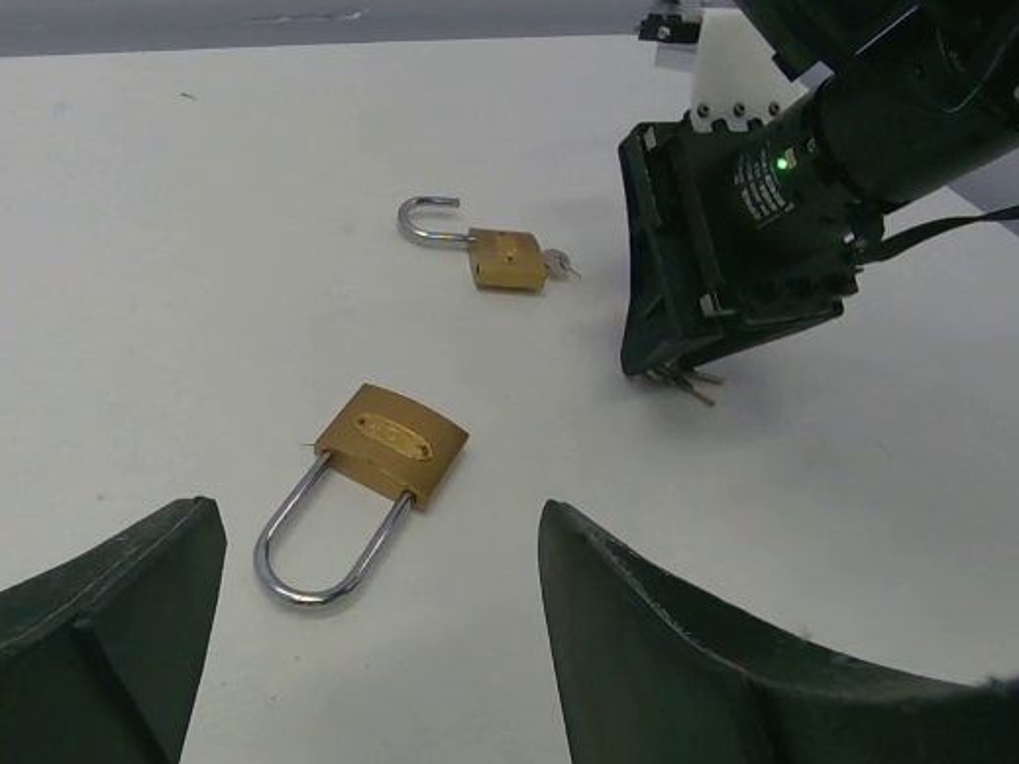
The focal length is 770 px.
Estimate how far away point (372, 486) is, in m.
0.34
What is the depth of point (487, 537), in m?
0.34
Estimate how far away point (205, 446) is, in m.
0.34
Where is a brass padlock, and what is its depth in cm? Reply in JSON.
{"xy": [385, 440], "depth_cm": 34.2}
